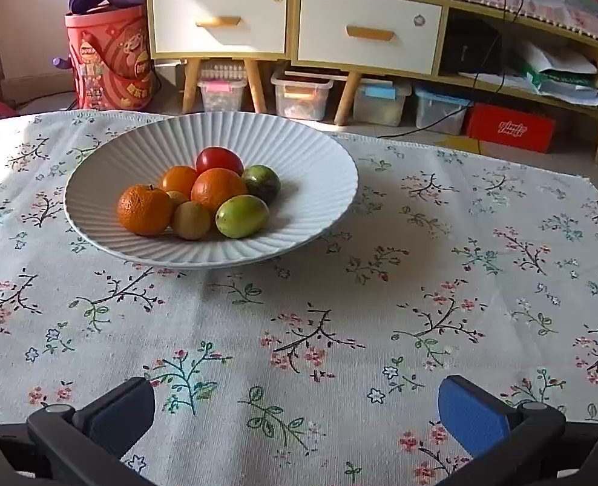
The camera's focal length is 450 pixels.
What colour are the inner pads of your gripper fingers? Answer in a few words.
Dark blue
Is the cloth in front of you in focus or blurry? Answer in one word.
Focused
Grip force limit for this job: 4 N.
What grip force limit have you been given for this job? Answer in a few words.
4 N
From this vantage point, how far off is the green fruit at (x=241, y=216)?
In camera coordinates, the green fruit at (x=241, y=216) has a depth of 27.3 centimeters.
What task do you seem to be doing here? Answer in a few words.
Picking or placing fruit
